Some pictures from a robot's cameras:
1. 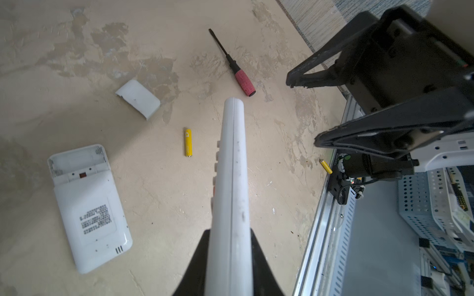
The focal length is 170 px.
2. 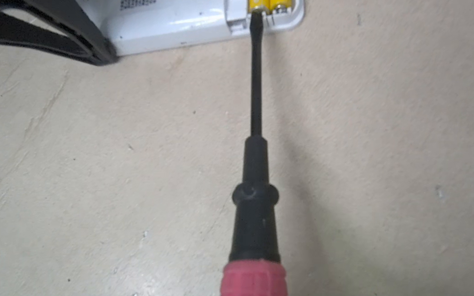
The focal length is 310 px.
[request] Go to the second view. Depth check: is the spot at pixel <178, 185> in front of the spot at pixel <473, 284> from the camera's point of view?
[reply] No
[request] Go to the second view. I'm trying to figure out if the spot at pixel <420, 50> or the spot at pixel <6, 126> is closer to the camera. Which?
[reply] The spot at pixel <420, 50>
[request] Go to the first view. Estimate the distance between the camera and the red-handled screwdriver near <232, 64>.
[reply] 358 mm
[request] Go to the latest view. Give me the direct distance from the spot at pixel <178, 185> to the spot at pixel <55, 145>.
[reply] 80 mm
